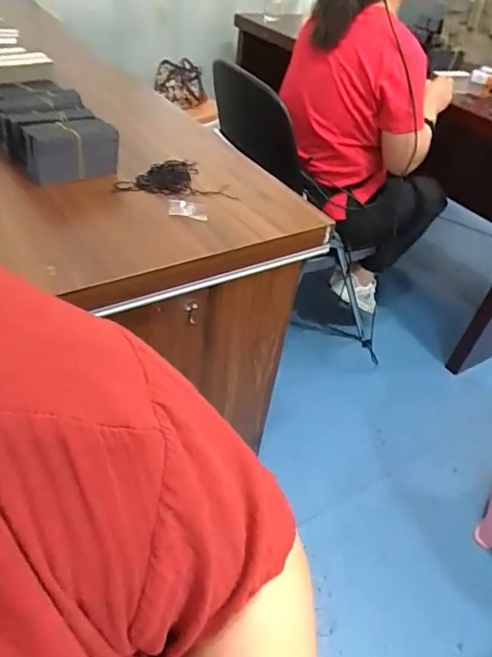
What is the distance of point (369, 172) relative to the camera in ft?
4.098

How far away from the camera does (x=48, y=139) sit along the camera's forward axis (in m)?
0.726

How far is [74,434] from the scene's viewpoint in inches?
6.17

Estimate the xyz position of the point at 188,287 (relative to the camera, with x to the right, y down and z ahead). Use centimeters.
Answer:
(-8.1, -5.7, 67.5)

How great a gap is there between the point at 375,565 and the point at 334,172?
1.011 metres

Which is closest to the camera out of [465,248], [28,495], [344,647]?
[28,495]

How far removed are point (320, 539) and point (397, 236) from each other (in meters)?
0.917

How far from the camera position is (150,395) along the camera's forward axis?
0.640 ft

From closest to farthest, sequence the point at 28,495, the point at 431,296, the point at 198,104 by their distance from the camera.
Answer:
the point at 28,495, the point at 431,296, the point at 198,104

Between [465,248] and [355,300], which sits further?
[465,248]

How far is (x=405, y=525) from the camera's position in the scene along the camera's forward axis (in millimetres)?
1301

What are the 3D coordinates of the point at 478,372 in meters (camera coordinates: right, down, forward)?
(0.867, 0.164, 1.804)

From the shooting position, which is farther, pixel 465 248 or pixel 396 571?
pixel 465 248

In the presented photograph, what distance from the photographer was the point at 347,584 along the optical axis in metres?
1.148

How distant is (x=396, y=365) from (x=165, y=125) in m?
1.128

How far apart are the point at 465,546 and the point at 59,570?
1399 millimetres

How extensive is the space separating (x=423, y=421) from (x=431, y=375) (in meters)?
0.237

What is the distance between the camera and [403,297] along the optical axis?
1987 mm

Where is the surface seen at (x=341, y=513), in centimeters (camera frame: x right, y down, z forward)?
(25.2, 48.8, 126.7)

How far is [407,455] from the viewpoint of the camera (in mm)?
1464

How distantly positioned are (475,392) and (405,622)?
892 millimetres

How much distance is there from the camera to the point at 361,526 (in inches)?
49.69
